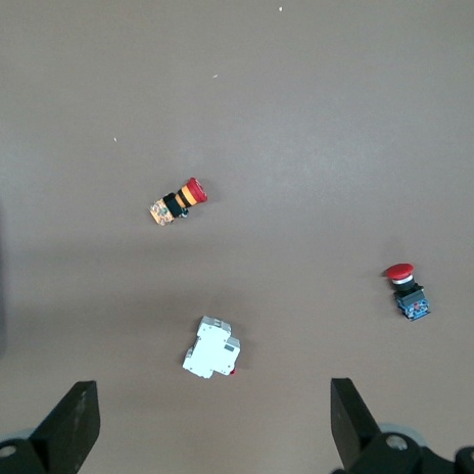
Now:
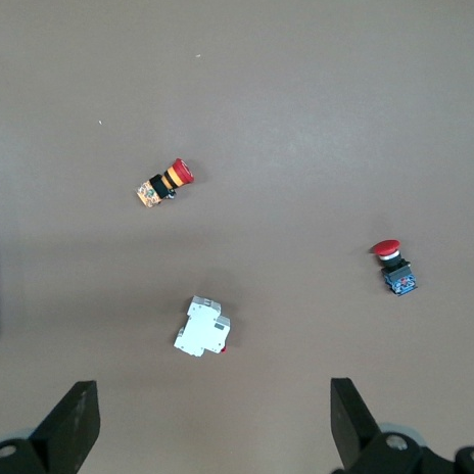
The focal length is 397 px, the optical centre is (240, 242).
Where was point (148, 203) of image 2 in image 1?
[161, 221]
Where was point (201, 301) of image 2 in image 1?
[211, 322]
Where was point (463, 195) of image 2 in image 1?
out of view
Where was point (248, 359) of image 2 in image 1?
[257, 381]
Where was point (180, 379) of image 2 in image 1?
[187, 400]
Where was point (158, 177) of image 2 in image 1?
[172, 195]
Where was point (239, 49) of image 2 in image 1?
[256, 70]
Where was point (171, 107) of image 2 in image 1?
[186, 126]
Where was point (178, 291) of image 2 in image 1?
[188, 311]
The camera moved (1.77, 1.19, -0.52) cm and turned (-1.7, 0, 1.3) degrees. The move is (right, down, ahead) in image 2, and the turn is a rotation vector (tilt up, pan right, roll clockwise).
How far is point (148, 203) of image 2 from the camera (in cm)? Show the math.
In image 1: (161, 221)
Lens distortion: small
With the camera's turn undone = (161, 221) rotated by (1.7, 0, -1.3) degrees = (160, 211)
Parallax in x = 160 - 148 = 12 px
Pixels from centre = 160 - 240 = -80 px
Depth = (focal length * move right - pixels from centre * move ahead) / parallax = (397 * 1.77 - (-80) * (-0.52)) / 12 = (702.69 - 41.6) / 12 = 661.09 / 12 = 55.1 cm
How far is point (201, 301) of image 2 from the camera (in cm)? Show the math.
In image 1: (211, 322)
Lens distortion: small
With the camera's turn undone = (211, 322) rotated by (1.7, 0, -1.3) degrees = (213, 310)
Parallax in x = 213 - 201 = 12 px
Pixels from centre = 213 - 240 = -27 px
Depth = (focal length * move right - pixels from centre * move ahead) / parallax = (397 * 1.77 - (-27) * (-0.52)) / 12 = (702.69 - 14.04) / 12 = 688.65 / 12 = 57.4 cm
